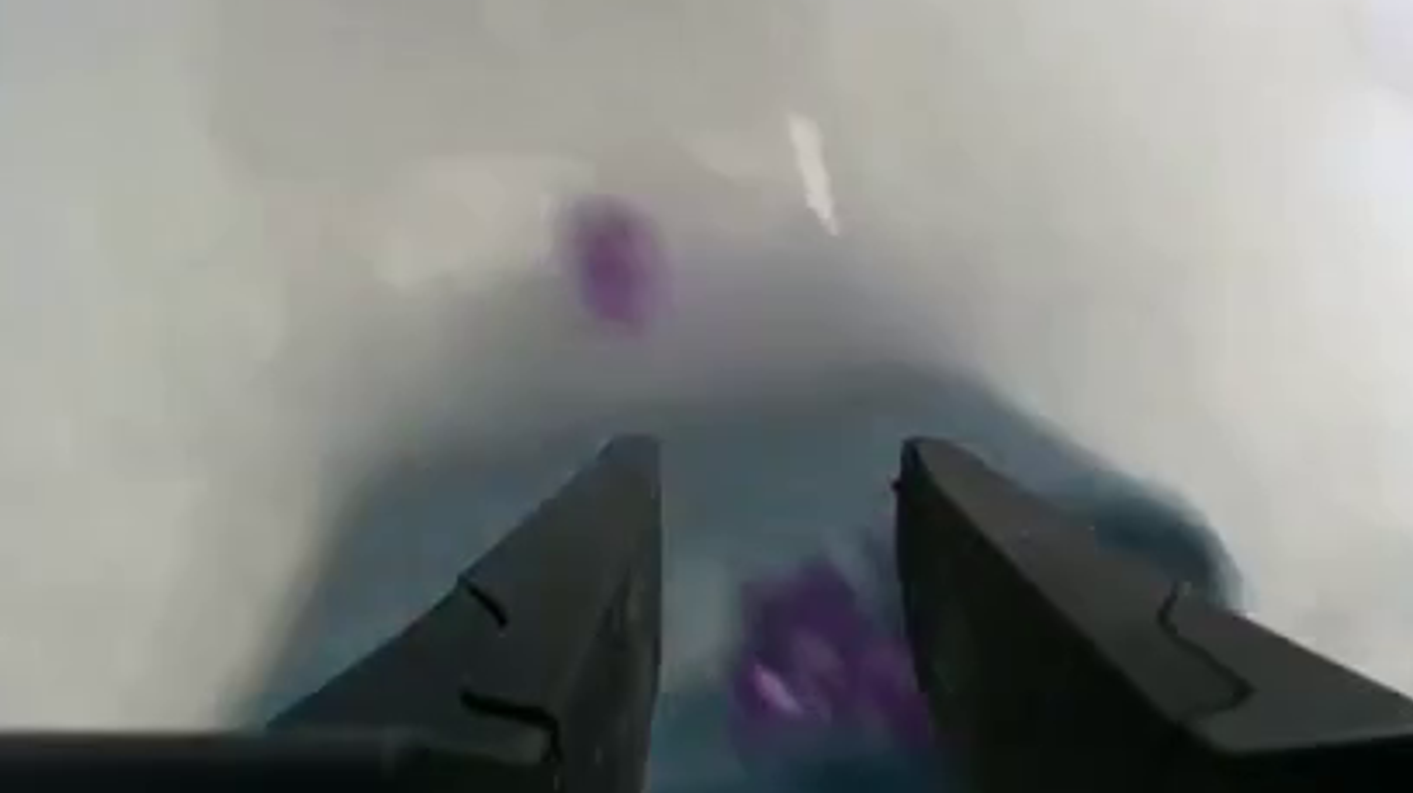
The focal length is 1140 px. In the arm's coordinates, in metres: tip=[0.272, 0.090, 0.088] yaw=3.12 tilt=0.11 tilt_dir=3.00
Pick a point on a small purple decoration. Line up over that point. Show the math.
Small purple decoration: pixel (611, 230)
Going straight down, the gripper lands at: (704, 220)
Gap right in the picture ≈ -0.016 m
Gap up in the picture ≈ -0.001 m
Picture right, in the arm's axes = (cos(yaw), sin(yaw)) = (cos(3.12), sin(3.12)) = (-1.000, 0.022)
Picture up, in the arm's axes = (-sin(yaw), cos(yaw)) = (-0.022, -1.000)
Move = gap right × picture right + gap up × picture up = -0.016 × (-1.000, 0.022) + (-0.001) × (-0.022, -1.000) = (0.016, 0.001) m
Target = tip + move = (0.272, 0.090) + (0.016, 0.001) = (0.288, 0.091) m
Length of the move = √(0.016² + 0.001²) = 0.016 m
Lined up already (within 0.02 m)? 0.016 < 0.02, so yes
